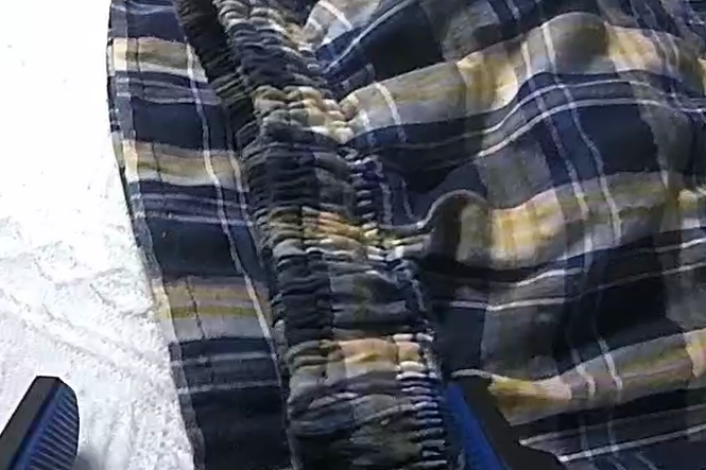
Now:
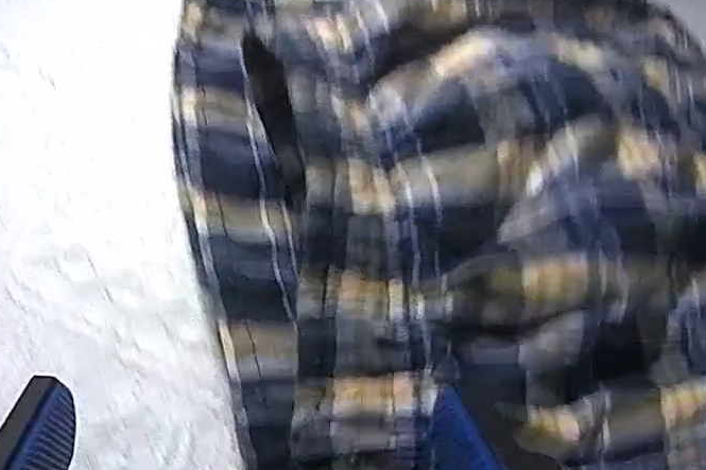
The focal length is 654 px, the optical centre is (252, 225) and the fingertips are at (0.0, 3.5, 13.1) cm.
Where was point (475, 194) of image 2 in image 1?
[439, 112]
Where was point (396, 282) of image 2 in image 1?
[369, 221]
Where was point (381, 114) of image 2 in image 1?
[323, 26]
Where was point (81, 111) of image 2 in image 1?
[12, 81]
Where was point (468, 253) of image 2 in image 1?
[439, 183]
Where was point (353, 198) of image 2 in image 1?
[309, 127]
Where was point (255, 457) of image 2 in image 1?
[202, 437]
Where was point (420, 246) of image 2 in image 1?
[386, 178]
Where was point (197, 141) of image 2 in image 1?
[130, 90]
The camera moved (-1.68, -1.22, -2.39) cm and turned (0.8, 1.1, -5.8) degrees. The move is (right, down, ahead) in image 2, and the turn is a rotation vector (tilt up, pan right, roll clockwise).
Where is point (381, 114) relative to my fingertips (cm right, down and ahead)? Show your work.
Match in image 1: (323, 26)
Lens distortion: small
With the camera's turn undone = (323, 26) rotated by (-0.8, -1.1, 5.8) degrees = (329, 44)
Shift in y = 44 − 114 = -70 px
Pixels from centre = 44 − 225 = -181 px
Depth = (focal length × move down − pixels from centre × move ahead) ÷ shift = (654 × (-1.22) − (-181) × (-2.39)) ÷ (-70) = (-797.88 − 432.59) ÷ (-70) = -1230.47 ÷ (-70) = 17.6 cm
Right of the camera ≈ 3.6 cm
Down from the camera ≈ -3.1 cm
From the fingertips = (right, down, depth) − fingertips = (3.6, -3.1, 17.6) − (0.0, 3.5, 13.1) = (3.6, -6.6, 4.5) cm
Would the fingertips close on that exact spot? no
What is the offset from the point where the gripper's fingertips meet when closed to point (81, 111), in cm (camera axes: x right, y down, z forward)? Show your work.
Match in image 1: (12, 81)
Lens distortion: too large to triangulate
Estimated depth ≈ 22.3 cm
Right of the camera ≈ -6.1 cm
Down from the camera ≈ -4.0 cm
From the fingertips = (right, down, depth) − fingertips = (-6.1, -4.0, 22.3) − (0.0, 3.5, 13.1) = (-6.1, -7.5, 9.2) cm
Would the fingertips close on that exact spot? no
